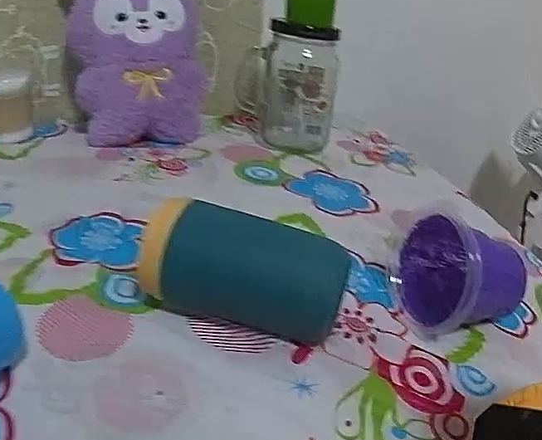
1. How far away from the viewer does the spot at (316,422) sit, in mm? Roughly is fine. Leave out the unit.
232
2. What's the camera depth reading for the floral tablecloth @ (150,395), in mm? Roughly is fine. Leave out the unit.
230
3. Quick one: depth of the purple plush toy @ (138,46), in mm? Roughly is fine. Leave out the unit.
481
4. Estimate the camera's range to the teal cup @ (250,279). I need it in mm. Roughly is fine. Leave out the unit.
261
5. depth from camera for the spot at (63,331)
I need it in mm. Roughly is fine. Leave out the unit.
260
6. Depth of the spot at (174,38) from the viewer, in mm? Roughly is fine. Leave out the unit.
500
